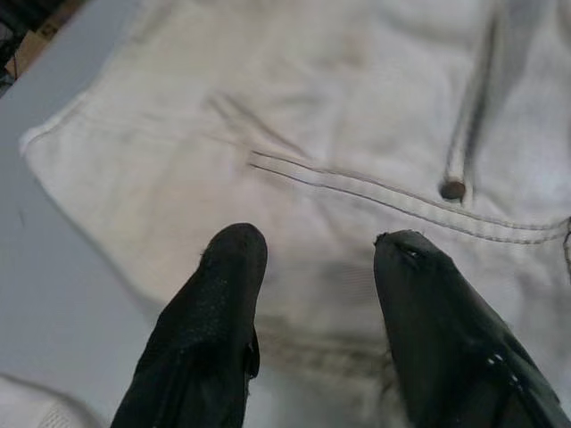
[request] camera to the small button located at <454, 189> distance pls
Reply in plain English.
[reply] The small button located at <454, 189> sits about 4.6 inches away.
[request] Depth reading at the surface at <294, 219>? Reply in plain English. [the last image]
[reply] Roughly 5.4 inches from the viewpoint.
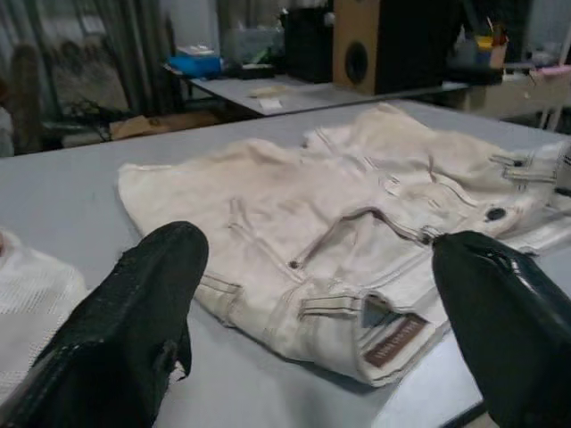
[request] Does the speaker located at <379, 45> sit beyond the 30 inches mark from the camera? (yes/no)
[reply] yes
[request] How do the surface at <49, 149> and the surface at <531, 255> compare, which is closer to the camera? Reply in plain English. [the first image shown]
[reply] Closer: the surface at <531, 255>
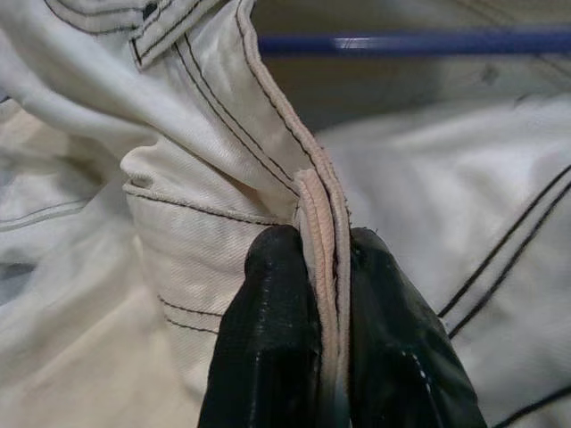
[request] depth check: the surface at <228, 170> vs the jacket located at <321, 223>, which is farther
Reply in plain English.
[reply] The surface at <228, 170>, I'd say.
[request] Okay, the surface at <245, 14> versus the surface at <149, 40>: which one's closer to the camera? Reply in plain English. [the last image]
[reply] The surface at <245, 14> is the nearer one.
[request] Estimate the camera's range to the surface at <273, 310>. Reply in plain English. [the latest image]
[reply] Around 2.4 inches.
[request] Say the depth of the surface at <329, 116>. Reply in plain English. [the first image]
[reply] It's roughly 6.0 inches from the lens.
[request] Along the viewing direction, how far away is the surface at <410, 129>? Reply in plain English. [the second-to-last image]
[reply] It's roughly 25.8 inches from the lens.
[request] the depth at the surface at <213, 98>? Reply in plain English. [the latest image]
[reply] Close to 4.2 inches.
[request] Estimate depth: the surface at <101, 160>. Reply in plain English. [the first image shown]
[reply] I'd estimate 10.7 inches.
